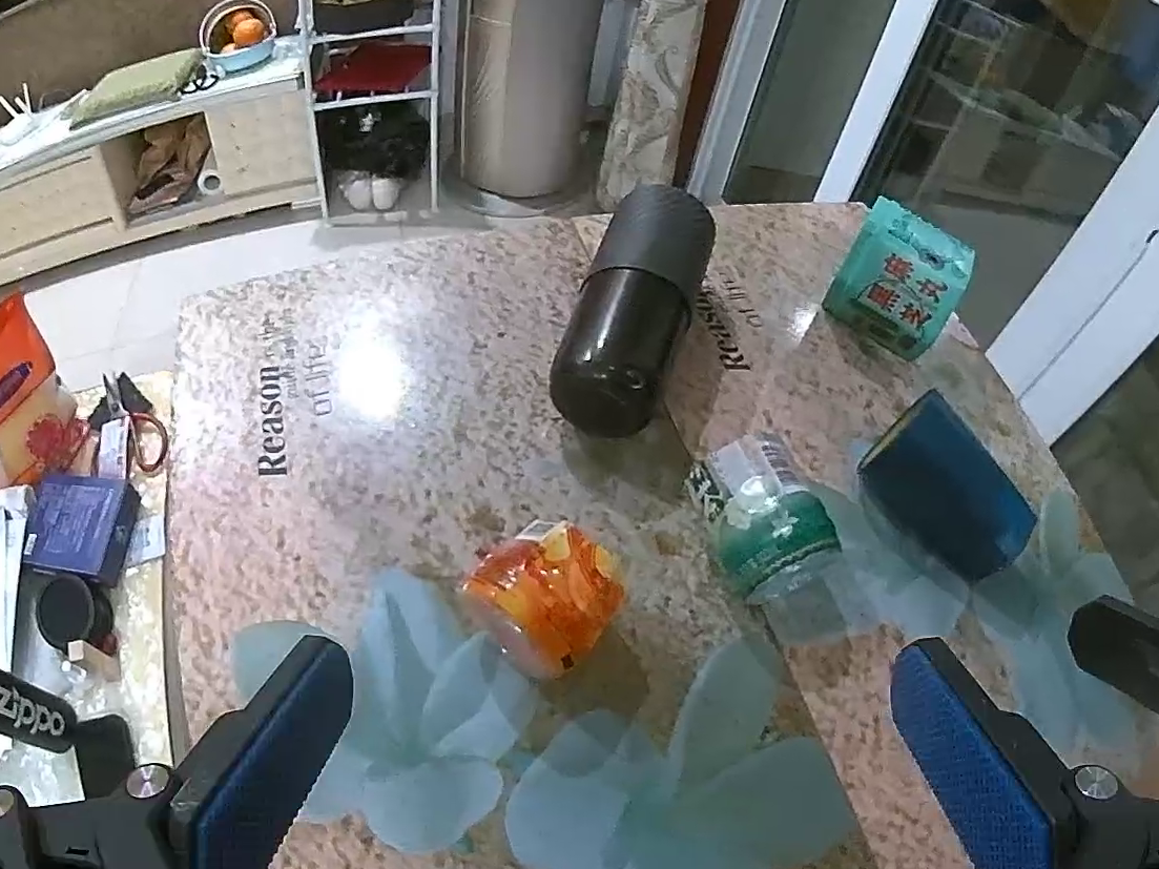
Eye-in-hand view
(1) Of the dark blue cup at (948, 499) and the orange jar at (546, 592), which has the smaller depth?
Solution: The orange jar
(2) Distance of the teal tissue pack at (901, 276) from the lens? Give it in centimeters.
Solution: Around 43.4 cm
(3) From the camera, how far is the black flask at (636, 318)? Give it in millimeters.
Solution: Around 372 mm
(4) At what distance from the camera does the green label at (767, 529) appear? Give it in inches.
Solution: Around 12.6 in
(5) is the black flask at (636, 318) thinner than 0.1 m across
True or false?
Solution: True
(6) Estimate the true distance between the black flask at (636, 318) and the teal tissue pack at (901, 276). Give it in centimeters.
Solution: Around 21.2 cm
